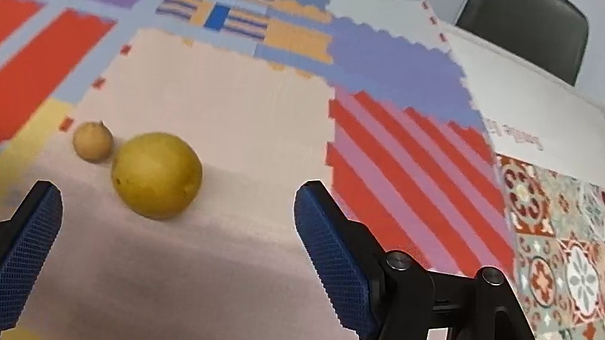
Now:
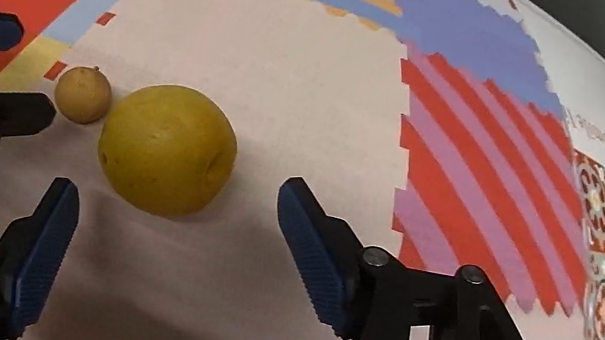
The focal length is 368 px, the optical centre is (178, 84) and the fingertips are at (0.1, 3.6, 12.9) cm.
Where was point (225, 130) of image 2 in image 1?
[194, 159]
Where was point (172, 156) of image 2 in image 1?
[161, 176]
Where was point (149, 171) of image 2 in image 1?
[147, 187]
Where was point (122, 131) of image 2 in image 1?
[128, 164]
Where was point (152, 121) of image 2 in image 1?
[148, 156]
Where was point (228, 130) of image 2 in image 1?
[196, 159]
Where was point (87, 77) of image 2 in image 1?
[96, 129]
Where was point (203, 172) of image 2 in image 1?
[181, 186]
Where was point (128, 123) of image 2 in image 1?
[131, 158]
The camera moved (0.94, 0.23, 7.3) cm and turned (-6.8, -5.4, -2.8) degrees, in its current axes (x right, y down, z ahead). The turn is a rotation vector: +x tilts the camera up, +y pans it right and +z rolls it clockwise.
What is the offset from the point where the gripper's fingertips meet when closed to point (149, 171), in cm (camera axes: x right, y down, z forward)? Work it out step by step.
In image 1: (147, 187)
Lens distortion: too large to triangulate
Depth by eye ~ 11.5 cm
Right of the camera = (x - centre x) * depth / focal length = (149 - 178) * 11.5 / 368 = -0.9 cm
Down from the camera = (y - centre y) * depth / focal length = (171 - 84) * 11.5 / 368 = 2.7 cm
From the fingertips = (right, down, depth) - fingertips = (-0.9, 2.7, 11.5) - (0.1, 3.6, 12.9) = (-1.0, -0.9, -1.4) cm
Between the fingers? maybe
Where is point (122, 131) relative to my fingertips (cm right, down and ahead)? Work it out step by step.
In image 1: (128, 164)
Lens distortion: small
Corrected for the turn = (128, 164) rotated by (6.8, 5.4, 2.8) degrees = (161, 117)
Disparity in x = 161 - 122 = 39 px
Pixels from centre = 161 - 178 = -17 px
Depth = (focal length * move right - pixels from centre * move ahead) / disparity = (368 * 0.94 - (-17) * 7.3) / 39 = (345.92 - (-124.1)) / 39 = 470.02 / 39 = 12.1 cm
Right of the camera = (x - centre x) * depth / focal length = (122 - 178) * 12.1 / 368 = -1.8 cm
Down from the camera = (y - centre y) * depth / focal length = (131 - 84) * 12.1 / 368 = 1.5 cm
From the fingertips = (right, down, depth) - fingertips = (-1.8, 1.5, 12.1) - (0.1, 3.6, 12.9) = (-1.9, -2.1, -0.8) cm
Between the fingers? no
